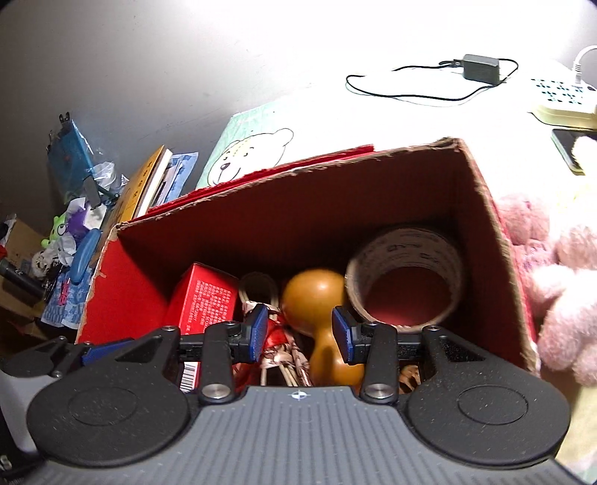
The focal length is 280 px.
Input: Figure out whether the bear-print cushion located at x=254, y=146 or the tan gourd located at x=317, y=295 is nearer the camera.
1) the bear-print cushion
2) the tan gourd
Output: 2) the tan gourd
Input: please estimate depth for the tape roll located at x=407, y=276
1) 70.3 cm
2) 49.0 cm
3) 23.7 cm
4) 34.1 cm
Output: 3) 23.7 cm
Input: Which is the closer of the two, the black charger located at x=481, y=67 or the tall red carton located at x=205, y=299?
1) the black charger
2) the tall red carton
Output: 2) the tall red carton
